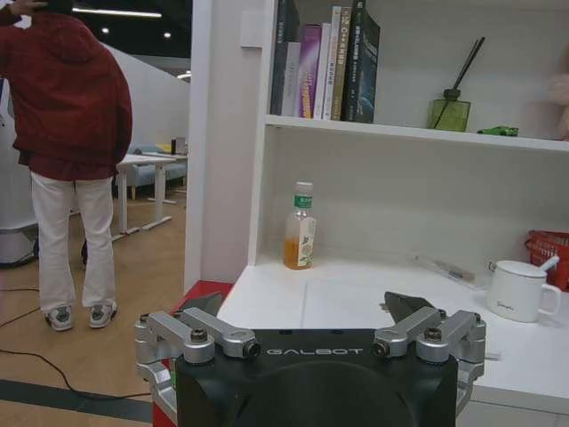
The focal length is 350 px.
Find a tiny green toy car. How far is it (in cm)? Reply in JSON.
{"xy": [502, 131], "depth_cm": 74.4}
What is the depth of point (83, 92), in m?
1.599
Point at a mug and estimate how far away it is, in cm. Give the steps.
Position in the image: (518, 282)
Endpoints: (519, 320), (532, 265)
Span in the image = √((532 - 519)² + (320 - 265)²) = 57 px
Actual span ≈ 11.0 cm
Depth = focal length × actual span / span in the image = 350 × 11.0 / 57 = 67.5 cm
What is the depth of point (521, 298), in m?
0.653
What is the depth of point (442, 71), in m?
0.916
